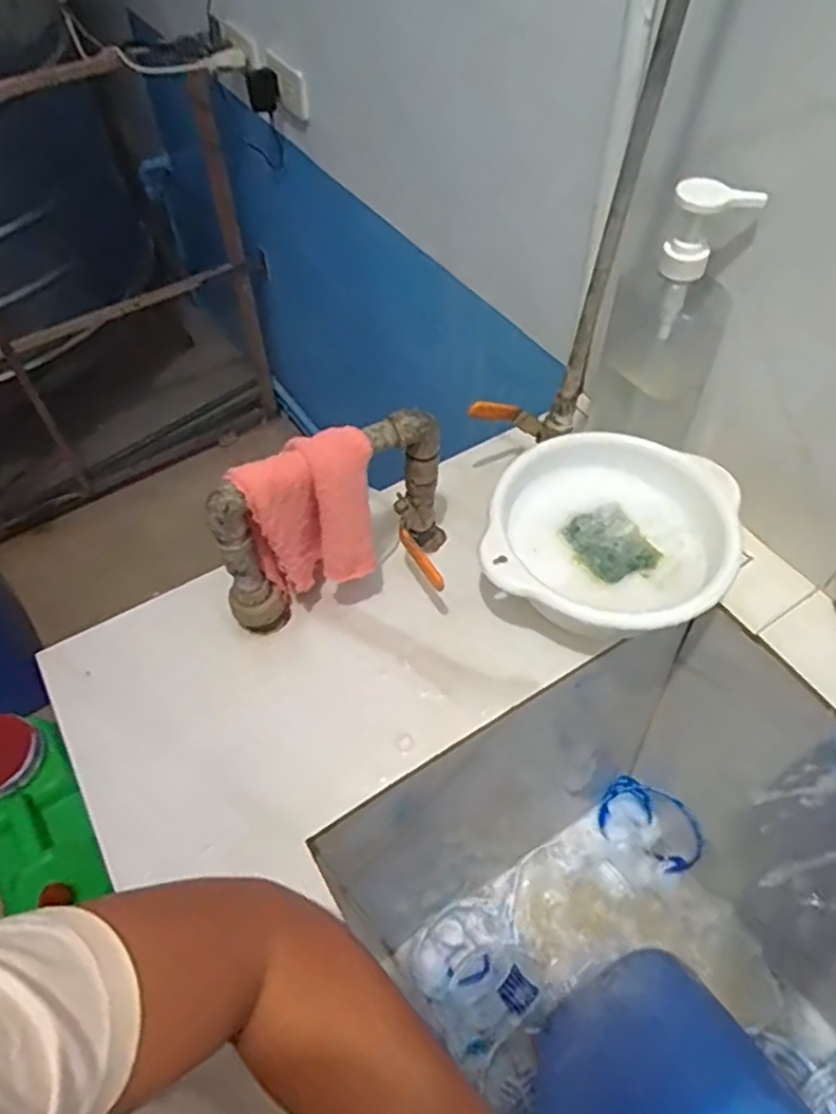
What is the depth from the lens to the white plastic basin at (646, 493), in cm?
61.4
